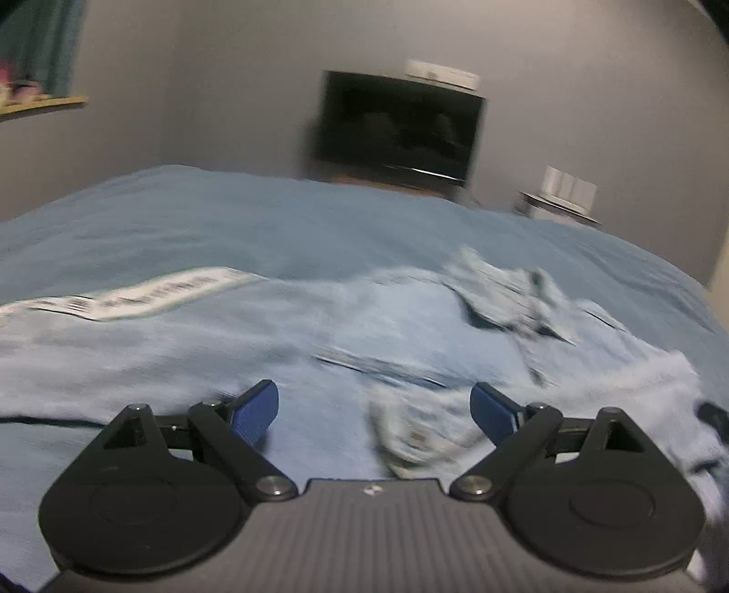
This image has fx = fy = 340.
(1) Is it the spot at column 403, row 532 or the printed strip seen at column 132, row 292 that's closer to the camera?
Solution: The spot at column 403, row 532.
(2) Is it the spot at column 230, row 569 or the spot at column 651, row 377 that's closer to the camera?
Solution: The spot at column 230, row 569.
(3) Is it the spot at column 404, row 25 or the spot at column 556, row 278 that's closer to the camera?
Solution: The spot at column 556, row 278.
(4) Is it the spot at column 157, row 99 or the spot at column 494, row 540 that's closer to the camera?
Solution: The spot at column 494, row 540.
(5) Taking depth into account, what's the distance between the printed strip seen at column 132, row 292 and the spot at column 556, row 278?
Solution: About 24.5 inches.
